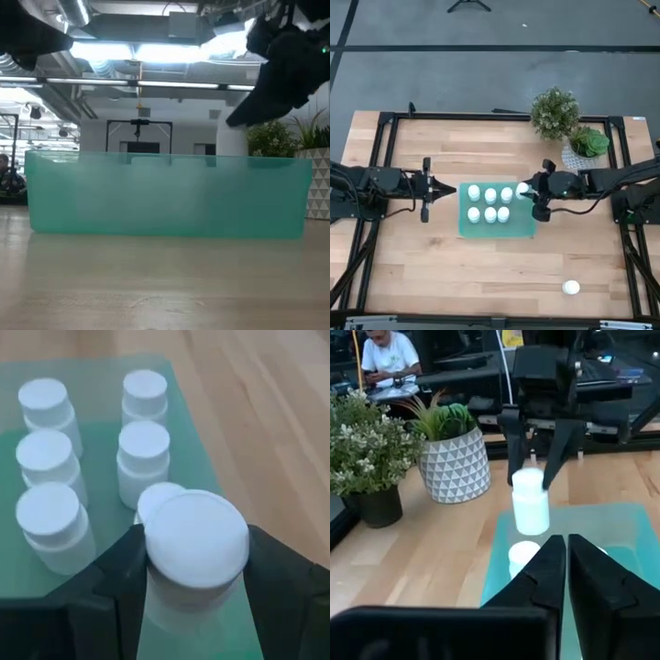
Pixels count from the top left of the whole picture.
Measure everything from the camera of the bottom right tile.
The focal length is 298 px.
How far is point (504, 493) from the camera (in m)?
0.58
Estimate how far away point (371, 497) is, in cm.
47.9
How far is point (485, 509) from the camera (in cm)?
54.2
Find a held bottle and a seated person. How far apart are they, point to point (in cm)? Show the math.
Held bottle: at (530, 501), depth ≈ 33.1 cm
Seated person: at (391, 356), depth ≈ 267.0 cm
Gap in the image plane ≈ 180.1 cm
Depth gap = 267.0 - 33.1 = 233.9 cm
Straight-line distance = sqrt(gap in the image plane^2 + depth gap^2) = sqrt(180.1^2 + 233.9^2) = 295.2 cm
